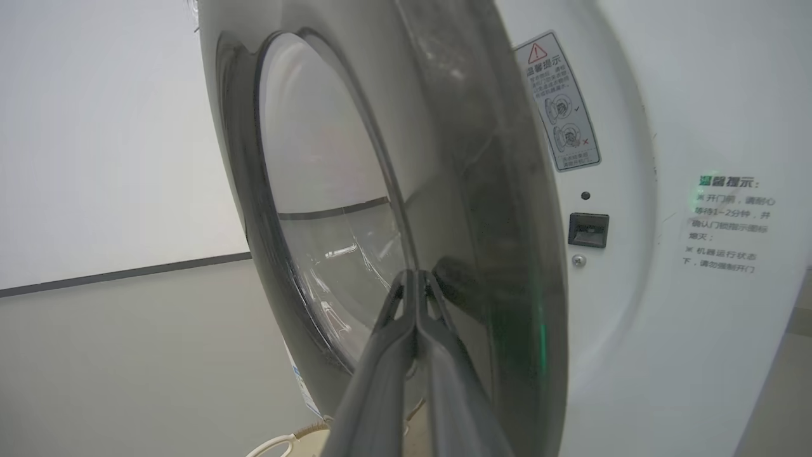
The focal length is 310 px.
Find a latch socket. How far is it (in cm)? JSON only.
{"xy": [589, 230], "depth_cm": 15.2}
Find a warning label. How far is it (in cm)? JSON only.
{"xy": [557, 102], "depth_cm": 14.2}
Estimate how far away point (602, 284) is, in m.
0.154
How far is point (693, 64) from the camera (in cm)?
10.1
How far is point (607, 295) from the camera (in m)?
0.153
